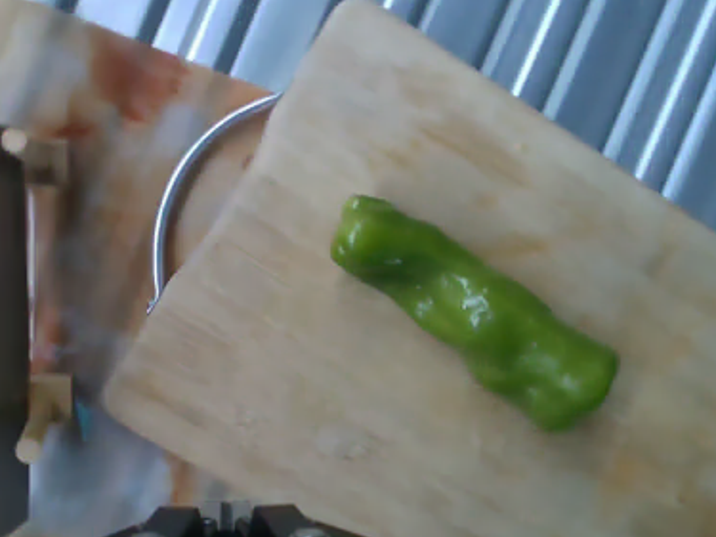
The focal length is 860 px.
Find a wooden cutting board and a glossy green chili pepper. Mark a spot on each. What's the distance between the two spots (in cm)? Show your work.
Wooden cutting board: pixel (283, 381), depth ≈ 41.8 cm
Glossy green chili pepper: pixel (533, 358), depth ≈ 38.9 cm
Difference in the image plane ≈ 11.2 cm
Depth difference = 41.8 - 38.9 = 2.9 cm
Total distance = sqrt(difference in the image plane^2 + depth difference^2) = sqrt(11.2^2 + 2.9^2) = 11.6 cm
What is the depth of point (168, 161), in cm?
42.0
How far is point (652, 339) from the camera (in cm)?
44.1
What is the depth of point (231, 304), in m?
0.413
